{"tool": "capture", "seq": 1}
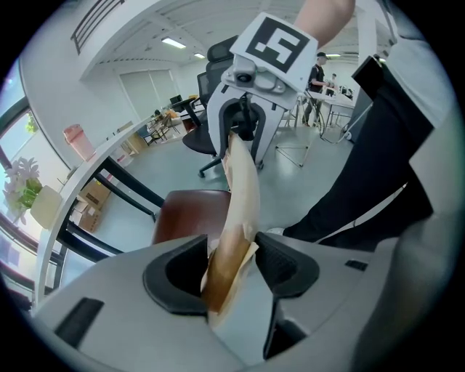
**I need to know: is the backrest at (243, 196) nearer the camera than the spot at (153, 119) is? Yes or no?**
Yes.

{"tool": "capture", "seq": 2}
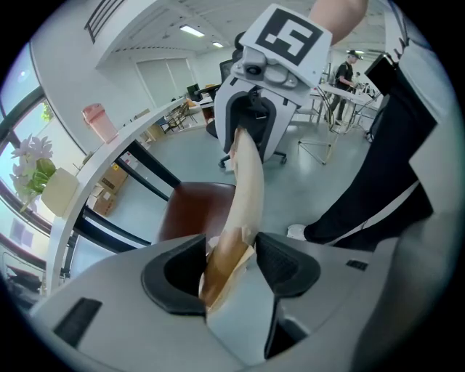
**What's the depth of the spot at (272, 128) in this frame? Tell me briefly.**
Maybe 0.123 meters.

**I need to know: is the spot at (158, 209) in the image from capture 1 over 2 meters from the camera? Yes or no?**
No.

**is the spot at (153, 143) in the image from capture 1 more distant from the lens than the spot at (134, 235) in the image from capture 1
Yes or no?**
Yes.

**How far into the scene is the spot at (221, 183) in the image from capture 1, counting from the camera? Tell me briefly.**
About 1.078 meters.

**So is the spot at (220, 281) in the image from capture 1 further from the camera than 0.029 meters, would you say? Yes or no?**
Yes.

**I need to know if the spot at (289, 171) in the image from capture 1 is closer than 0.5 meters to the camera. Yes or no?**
No.

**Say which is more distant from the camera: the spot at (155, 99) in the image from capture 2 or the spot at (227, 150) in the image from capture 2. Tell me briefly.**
The spot at (155, 99) in the image from capture 2, it's more distant.

